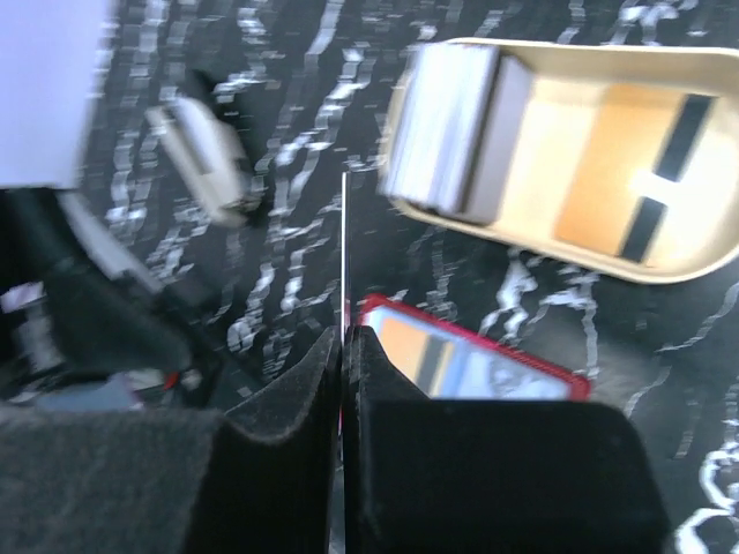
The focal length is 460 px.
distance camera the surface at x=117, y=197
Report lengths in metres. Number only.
0.543
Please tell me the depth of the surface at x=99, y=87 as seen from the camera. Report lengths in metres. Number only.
0.560
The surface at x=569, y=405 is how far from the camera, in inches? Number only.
1.3
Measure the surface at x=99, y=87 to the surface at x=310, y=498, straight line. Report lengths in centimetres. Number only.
65.1
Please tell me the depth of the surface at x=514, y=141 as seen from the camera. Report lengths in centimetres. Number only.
26.8
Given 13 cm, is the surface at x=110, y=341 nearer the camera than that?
No.
